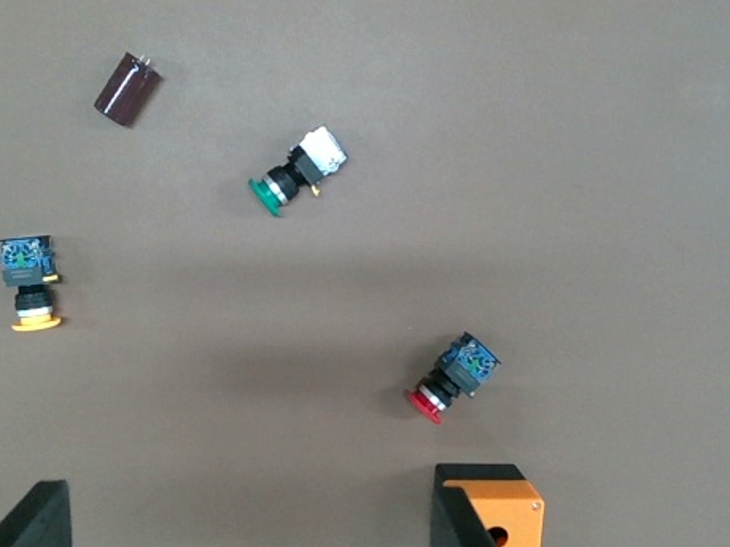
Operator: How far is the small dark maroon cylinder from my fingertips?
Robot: 39.9 cm
